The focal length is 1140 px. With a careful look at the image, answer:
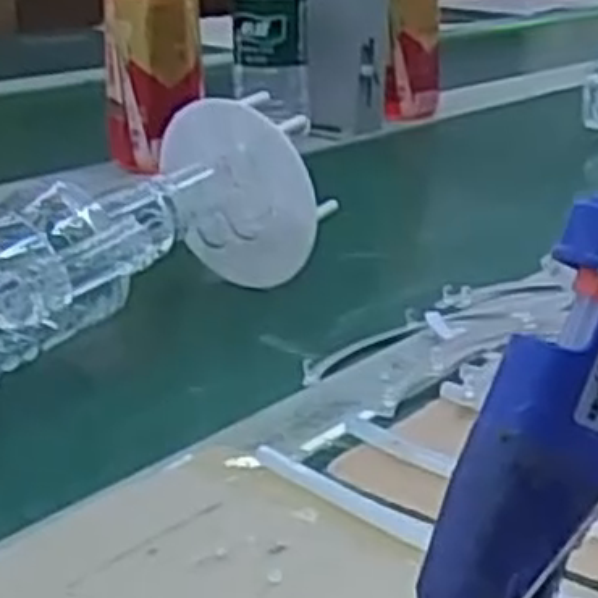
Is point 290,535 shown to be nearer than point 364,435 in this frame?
Yes

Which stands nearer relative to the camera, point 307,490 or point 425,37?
point 307,490

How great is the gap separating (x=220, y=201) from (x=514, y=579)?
40.0 cm

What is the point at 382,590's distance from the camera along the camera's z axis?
35.1 cm

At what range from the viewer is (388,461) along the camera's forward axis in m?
0.428

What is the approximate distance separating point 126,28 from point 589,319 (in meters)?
0.652

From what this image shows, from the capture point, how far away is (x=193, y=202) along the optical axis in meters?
0.617

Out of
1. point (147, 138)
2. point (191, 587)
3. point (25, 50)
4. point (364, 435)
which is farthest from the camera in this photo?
point (25, 50)

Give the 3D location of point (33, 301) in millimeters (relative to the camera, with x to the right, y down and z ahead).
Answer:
(-109, 1, 478)

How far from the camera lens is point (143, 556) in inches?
14.42

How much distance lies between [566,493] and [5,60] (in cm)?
117.4

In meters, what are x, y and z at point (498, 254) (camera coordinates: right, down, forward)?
(0.224, -0.050, 1.275)

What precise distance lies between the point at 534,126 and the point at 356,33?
267 millimetres

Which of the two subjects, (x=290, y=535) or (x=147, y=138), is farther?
(x=147, y=138)

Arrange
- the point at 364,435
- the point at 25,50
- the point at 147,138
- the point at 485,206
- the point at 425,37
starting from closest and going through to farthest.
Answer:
the point at 364,435 → the point at 147,138 → the point at 425,37 → the point at 485,206 → the point at 25,50

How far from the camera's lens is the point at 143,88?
2.763ft

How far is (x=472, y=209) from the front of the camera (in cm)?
122.9

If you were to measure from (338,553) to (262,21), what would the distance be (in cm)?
65.7

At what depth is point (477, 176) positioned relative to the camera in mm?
1211

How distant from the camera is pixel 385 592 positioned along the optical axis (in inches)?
13.76

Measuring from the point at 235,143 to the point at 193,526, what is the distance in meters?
0.280

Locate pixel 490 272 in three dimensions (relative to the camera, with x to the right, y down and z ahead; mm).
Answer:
(215, -30, 1276)

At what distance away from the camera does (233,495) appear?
407mm
